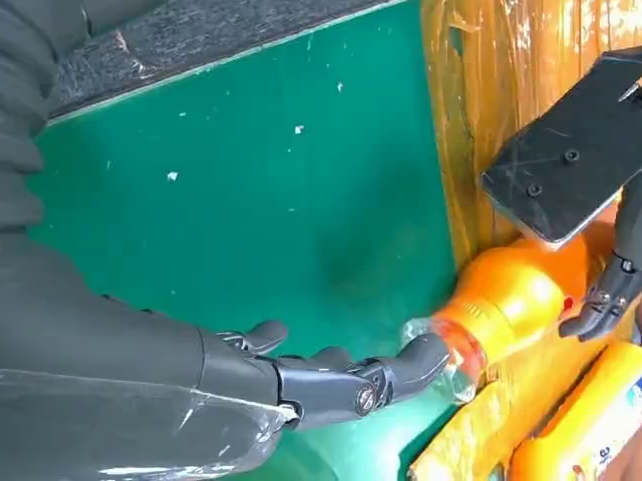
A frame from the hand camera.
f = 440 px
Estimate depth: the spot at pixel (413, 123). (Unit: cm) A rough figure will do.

about 27 centimeters

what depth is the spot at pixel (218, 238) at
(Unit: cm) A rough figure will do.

about 22 centimeters

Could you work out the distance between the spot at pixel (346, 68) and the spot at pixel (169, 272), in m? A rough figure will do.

about 0.14 meters

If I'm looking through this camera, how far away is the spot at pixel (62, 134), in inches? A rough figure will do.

about 7 inches

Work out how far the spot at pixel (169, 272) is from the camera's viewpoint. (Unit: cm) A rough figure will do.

about 21 centimeters

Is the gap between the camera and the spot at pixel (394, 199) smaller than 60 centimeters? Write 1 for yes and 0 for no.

1

